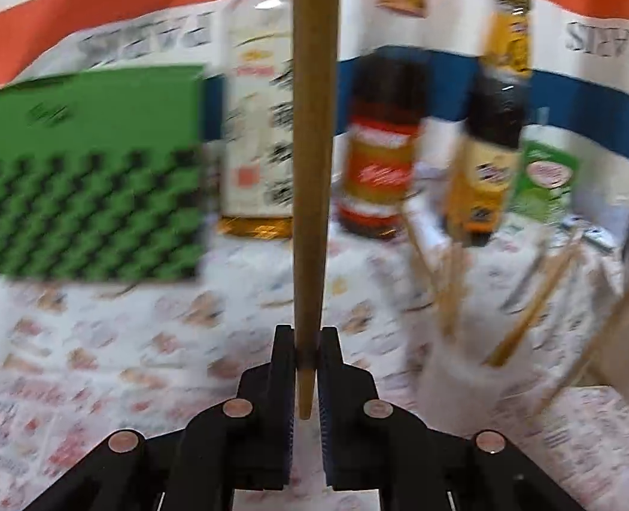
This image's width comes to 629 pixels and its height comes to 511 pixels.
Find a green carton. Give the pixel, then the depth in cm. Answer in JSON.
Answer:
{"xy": [543, 184], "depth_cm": 32.9}

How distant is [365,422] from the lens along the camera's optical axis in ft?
0.250

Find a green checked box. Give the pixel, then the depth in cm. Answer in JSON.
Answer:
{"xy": [82, 178], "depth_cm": 18.3}

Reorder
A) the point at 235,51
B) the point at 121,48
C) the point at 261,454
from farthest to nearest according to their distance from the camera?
the point at 121,48 > the point at 235,51 > the point at 261,454

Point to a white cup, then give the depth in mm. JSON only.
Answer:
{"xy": [453, 376], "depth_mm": 272}

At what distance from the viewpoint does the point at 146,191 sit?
0.199 meters

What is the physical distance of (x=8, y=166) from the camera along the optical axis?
0.538ft

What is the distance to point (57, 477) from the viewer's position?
205mm

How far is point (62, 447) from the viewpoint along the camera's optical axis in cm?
23.1

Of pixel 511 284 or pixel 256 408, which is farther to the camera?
pixel 511 284

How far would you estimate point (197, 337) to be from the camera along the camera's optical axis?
0.293 metres

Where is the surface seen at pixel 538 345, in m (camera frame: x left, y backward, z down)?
(-0.308, -0.428, 0.126)

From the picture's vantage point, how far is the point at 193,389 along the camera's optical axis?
1.070 feet

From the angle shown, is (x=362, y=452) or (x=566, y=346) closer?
(x=362, y=452)

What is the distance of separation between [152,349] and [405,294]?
22.8cm

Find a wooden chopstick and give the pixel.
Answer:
(315, 82)

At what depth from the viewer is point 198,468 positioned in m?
0.060

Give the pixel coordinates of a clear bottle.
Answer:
(258,112)

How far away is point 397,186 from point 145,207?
0.635ft

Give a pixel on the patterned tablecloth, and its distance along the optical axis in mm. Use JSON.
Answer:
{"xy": [94, 370], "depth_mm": 288}

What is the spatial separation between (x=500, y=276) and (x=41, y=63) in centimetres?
47.0

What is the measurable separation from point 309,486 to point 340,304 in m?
0.156

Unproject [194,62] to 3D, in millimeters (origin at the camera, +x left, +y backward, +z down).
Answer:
(105, -281, -170)
